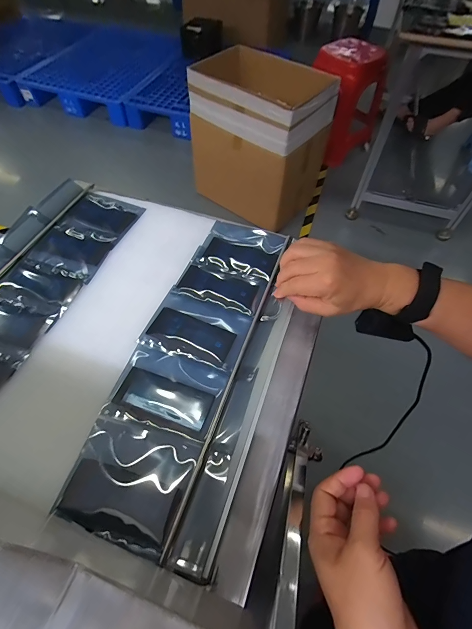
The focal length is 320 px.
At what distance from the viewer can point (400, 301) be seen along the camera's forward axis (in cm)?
36.2

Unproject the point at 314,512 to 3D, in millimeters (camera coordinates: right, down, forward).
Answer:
(67, 169, 273)

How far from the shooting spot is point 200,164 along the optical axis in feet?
4.760

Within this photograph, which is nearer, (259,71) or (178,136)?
(259,71)

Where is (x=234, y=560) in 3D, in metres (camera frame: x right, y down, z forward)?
(-0.001, 0.228, 0.296)

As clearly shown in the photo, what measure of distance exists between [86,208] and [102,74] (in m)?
2.018

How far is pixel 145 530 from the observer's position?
11.10 inches

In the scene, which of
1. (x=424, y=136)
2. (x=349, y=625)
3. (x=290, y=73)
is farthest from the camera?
(x=424, y=136)

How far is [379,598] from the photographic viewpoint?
0.209m

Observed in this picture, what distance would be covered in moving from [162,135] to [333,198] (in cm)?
110.4

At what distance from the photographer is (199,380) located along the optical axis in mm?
355

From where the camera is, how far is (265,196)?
141.2cm

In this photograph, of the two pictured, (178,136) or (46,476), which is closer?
(46,476)

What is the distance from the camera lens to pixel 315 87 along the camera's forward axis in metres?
1.354

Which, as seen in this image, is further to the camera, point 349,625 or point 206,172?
point 206,172

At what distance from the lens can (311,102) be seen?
1.127 m

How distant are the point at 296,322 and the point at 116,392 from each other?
0.242 meters

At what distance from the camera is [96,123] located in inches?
79.82

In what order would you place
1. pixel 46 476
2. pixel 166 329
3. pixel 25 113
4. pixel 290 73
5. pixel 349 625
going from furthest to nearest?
pixel 25 113
pixel 290 73
pixel 166 329
pixel 46 476
pixel 349 625

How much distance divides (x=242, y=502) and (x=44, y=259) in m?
0.400

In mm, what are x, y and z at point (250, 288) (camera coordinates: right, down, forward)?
(19, -35, 425)

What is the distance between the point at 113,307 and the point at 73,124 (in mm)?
2253

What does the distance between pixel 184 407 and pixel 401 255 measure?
164.8 cm
